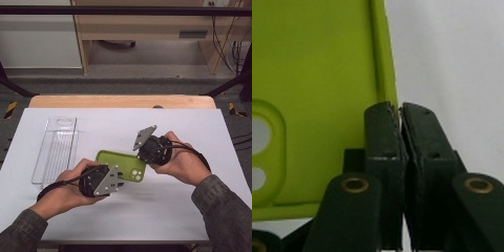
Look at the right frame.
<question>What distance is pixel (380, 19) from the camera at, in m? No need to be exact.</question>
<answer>0.10 metres</answer>
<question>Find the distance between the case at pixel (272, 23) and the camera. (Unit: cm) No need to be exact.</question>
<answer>11 centimetres</answer>
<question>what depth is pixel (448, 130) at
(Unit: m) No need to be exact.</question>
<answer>0.23 metres</answer>
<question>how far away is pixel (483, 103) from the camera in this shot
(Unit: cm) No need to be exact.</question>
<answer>24 centimetres</answer>
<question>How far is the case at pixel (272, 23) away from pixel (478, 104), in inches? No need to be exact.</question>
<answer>7 inches</answer>
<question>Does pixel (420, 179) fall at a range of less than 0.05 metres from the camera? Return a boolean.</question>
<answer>false</answer>
